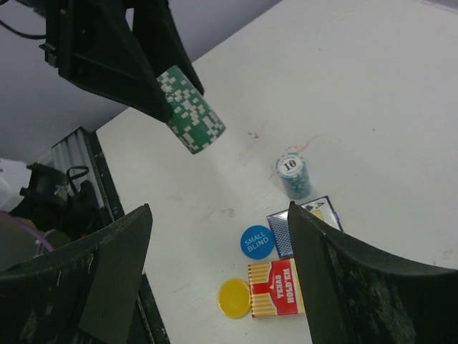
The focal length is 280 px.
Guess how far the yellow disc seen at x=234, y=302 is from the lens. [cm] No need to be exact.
Somewhere near 38 centimeters.

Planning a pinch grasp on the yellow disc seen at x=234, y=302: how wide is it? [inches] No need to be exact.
Close to 2 inches.

